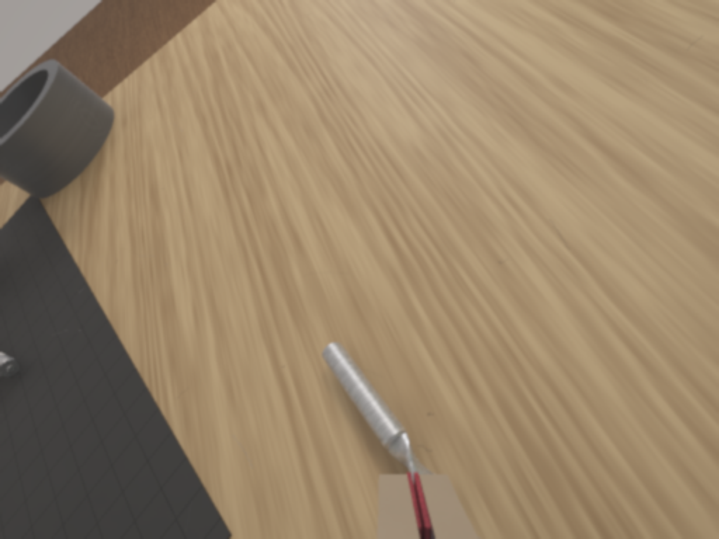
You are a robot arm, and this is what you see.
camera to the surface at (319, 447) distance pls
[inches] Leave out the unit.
6.3
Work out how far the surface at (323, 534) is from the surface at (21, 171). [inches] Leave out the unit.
13.5
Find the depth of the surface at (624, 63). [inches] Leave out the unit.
6.8
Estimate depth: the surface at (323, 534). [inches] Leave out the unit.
5.7
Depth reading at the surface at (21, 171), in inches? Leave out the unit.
13.6
